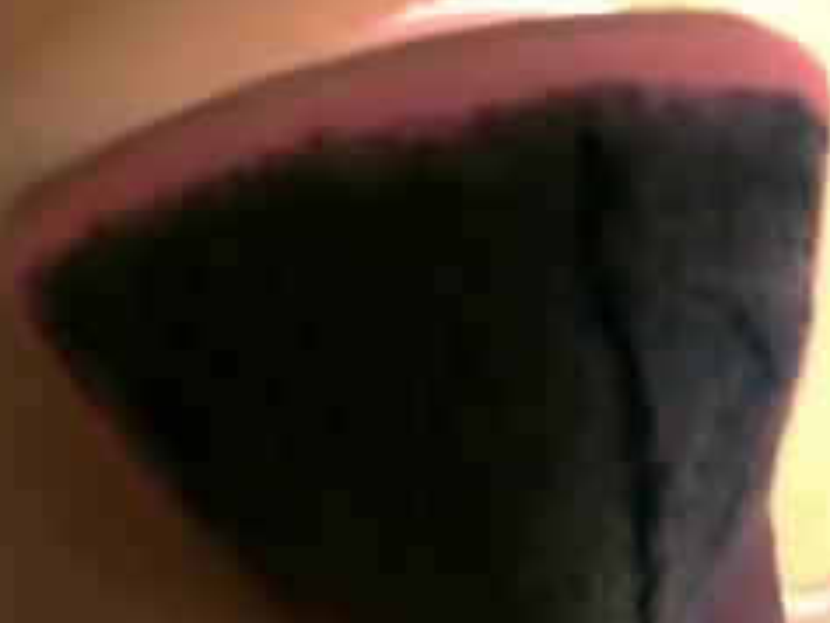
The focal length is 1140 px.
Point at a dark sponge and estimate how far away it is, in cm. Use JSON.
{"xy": [429, 344], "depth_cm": 8.7}
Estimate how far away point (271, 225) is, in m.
0.086
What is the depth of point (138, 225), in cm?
8.5
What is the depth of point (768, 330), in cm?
9.7
